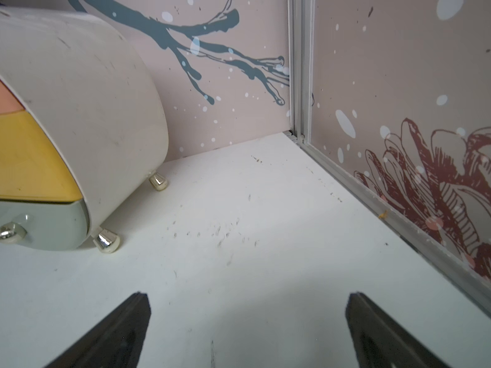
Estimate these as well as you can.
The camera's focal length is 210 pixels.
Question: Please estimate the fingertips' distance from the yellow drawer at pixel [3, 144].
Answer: The yellow drawer is located 23.4 cm from the end effector's fingertips.

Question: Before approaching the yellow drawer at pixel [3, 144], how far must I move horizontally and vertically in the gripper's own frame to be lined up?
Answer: The in-plane displacement from the gripper axis to the yellow drawer at pixel [3, 144] amounts to 20.5 cm left and 3.7 cm up.

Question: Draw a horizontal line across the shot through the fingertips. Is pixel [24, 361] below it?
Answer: Yes.

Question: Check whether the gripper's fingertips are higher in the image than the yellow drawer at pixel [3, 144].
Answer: No.

